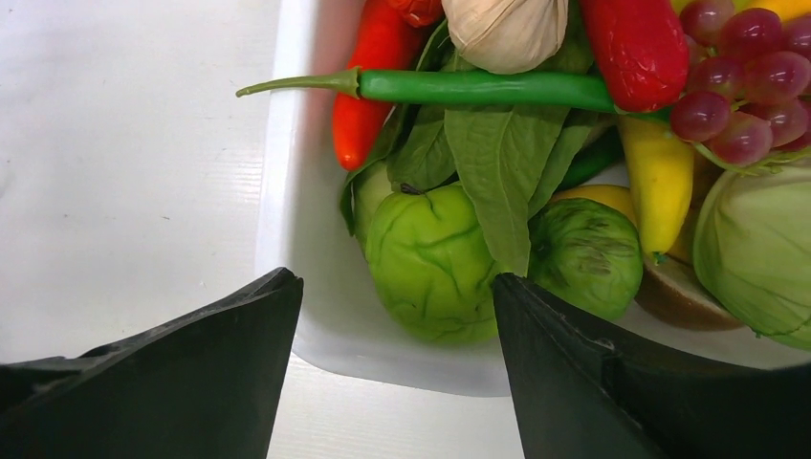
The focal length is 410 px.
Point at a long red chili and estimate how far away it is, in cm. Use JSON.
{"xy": [634, 32], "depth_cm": 15.0}
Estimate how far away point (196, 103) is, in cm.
32.7
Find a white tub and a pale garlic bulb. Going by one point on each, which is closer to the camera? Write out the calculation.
White tub: pixel (353, 343), depth ≈ 17.1 cm
Pale garlic bulb: pixel (508, 32), depth ≈ 14.2 cm
Comparison: 14.2 < 17.1
Closer: pale garlic bulb
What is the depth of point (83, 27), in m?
0.336
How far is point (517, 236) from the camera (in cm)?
16.6
